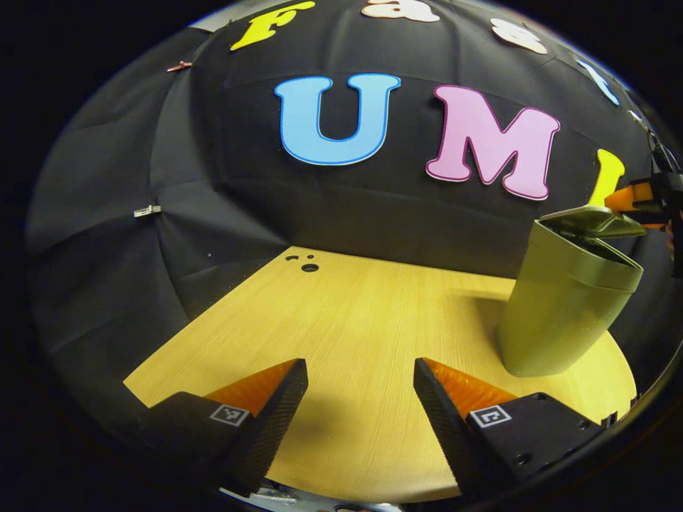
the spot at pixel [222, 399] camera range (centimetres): 8.4
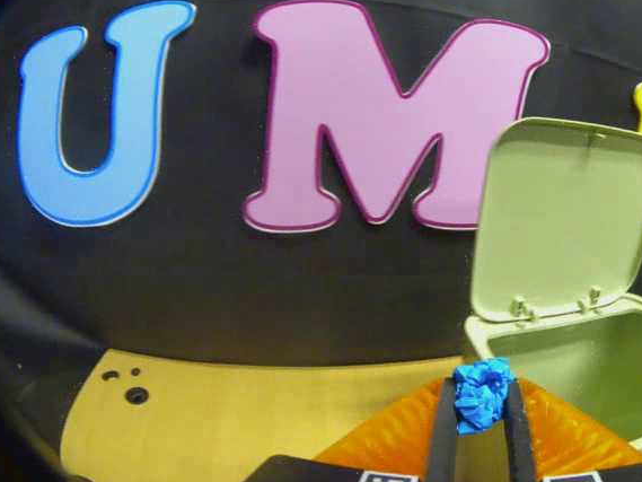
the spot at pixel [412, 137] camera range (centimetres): 39.8
